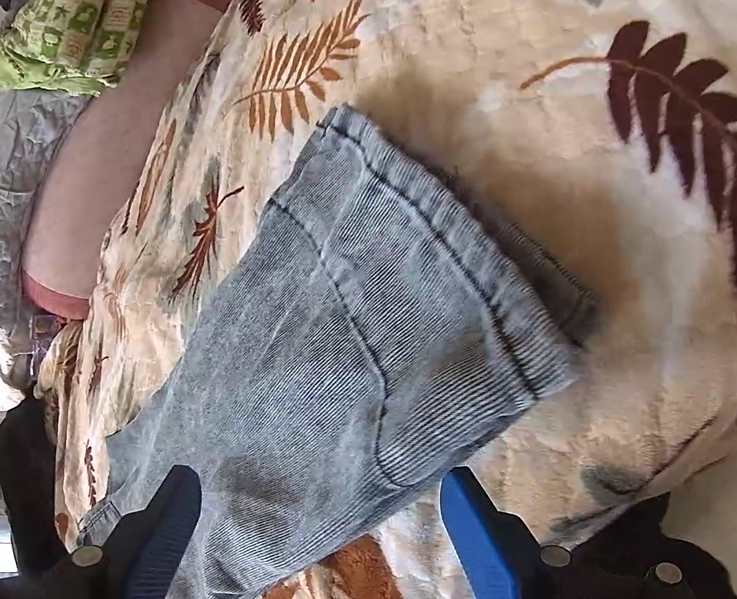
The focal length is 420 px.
The range offset of the pants @ (342, 347) beyond point (381, 463) is 3.0 centimetres.
The straight-line distance between point (239, 353) and the pants @ (342, 347) is 8.4 centimetres.
Of point (321, 7) and point (238, 24), the more remote from the camera is point (238, 24).
Depth comparison of point (374, 353) and point (251, 151): the farther is point (251, 151).
